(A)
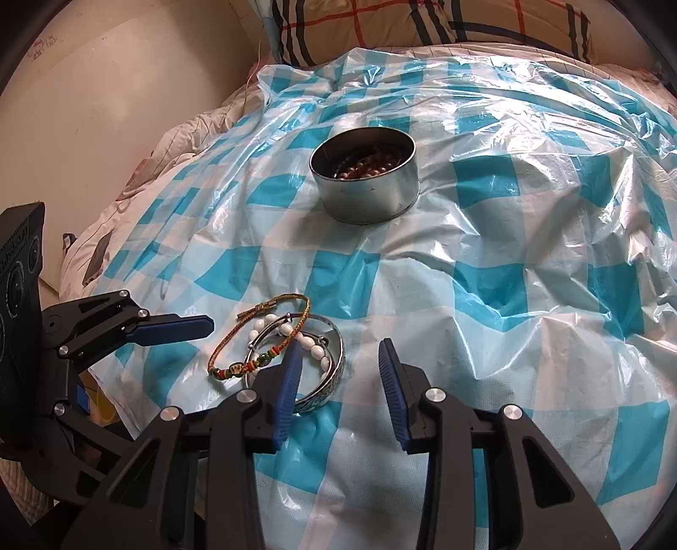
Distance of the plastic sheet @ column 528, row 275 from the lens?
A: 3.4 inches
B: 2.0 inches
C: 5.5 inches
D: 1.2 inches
C
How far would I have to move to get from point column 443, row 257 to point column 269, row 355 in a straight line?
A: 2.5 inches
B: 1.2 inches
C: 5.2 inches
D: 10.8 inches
C
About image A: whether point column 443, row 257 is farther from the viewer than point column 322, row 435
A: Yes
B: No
A
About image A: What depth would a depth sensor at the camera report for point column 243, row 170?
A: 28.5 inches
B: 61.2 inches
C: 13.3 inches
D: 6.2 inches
C
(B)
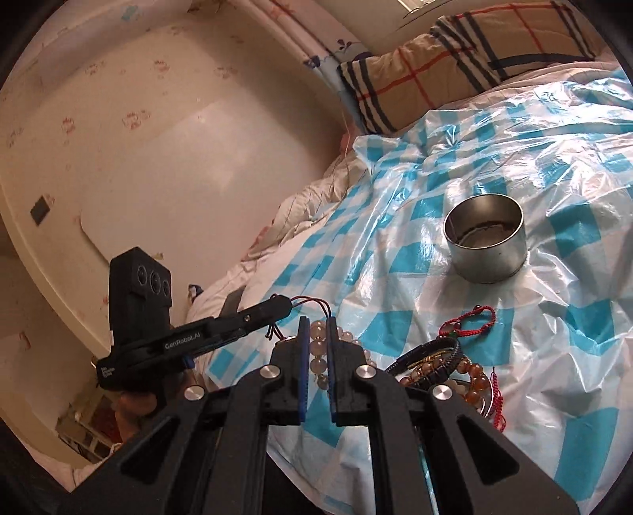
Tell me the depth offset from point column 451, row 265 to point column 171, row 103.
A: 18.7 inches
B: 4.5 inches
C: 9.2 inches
A
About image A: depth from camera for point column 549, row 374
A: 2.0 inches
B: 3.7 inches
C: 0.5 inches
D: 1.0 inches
B
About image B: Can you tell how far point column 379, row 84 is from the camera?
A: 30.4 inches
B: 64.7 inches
A
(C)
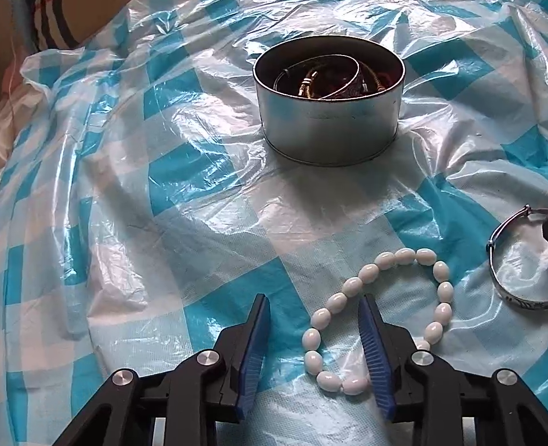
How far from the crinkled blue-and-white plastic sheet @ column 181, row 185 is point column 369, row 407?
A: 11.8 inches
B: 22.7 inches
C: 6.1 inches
C
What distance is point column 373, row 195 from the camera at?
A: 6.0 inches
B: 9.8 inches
A
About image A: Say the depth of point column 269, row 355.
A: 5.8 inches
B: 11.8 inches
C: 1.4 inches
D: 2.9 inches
A
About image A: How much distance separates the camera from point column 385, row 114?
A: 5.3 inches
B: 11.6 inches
B
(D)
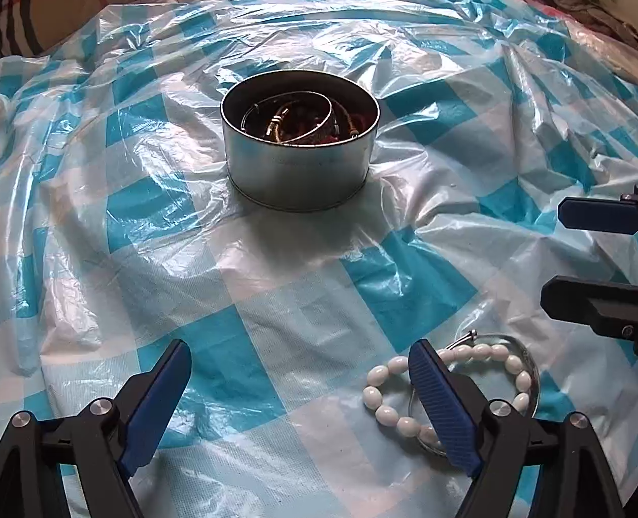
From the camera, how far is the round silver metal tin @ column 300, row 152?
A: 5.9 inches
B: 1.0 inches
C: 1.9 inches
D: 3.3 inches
A
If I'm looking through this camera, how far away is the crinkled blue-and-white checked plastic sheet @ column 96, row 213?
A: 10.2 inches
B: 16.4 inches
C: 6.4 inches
C
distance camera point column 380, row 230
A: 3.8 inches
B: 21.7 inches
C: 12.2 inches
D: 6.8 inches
D
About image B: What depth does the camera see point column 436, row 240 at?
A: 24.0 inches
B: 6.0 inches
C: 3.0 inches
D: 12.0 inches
D
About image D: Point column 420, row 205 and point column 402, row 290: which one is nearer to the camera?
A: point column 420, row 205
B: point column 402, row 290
B
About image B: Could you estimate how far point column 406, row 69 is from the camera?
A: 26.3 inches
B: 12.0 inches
A
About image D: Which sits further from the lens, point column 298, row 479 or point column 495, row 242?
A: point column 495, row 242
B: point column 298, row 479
A
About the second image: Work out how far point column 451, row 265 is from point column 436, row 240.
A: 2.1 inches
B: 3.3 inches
A
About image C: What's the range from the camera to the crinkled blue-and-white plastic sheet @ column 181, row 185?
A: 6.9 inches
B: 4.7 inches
A
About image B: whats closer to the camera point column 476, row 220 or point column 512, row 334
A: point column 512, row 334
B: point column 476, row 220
A
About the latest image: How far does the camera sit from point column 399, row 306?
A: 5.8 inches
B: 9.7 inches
A
